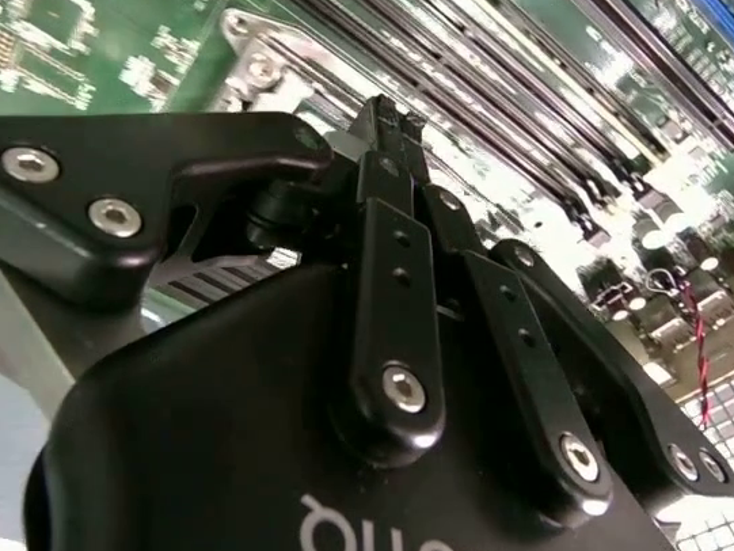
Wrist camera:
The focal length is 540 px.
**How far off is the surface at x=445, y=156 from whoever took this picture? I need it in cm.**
Close to 18 cm.

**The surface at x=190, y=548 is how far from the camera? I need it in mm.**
51 mm.

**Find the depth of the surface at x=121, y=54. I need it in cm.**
About 16 cm.

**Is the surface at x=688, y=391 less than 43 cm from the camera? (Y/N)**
Y.

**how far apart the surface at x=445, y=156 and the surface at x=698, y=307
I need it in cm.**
roughly 12 cm

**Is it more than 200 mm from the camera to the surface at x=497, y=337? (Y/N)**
N.

